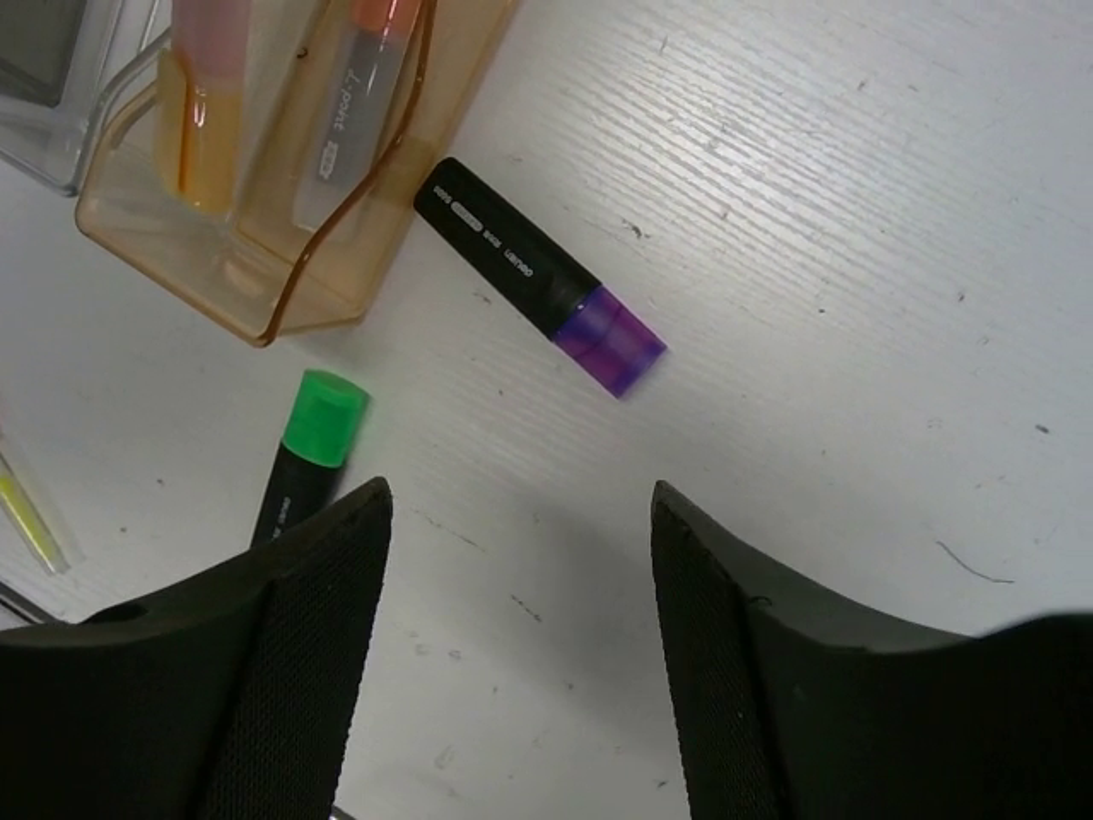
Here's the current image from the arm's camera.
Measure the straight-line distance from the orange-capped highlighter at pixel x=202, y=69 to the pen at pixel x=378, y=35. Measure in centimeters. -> 7.4 centimeters
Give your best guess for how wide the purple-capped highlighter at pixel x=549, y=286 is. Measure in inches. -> 1.0 inches
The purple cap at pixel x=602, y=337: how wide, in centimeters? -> 3.1 centimeters
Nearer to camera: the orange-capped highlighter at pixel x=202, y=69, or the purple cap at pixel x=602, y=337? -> the orange-capped highlighter
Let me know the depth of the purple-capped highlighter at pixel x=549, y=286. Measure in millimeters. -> 233 millimeters
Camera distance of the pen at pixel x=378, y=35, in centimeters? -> 22.9 centimeters
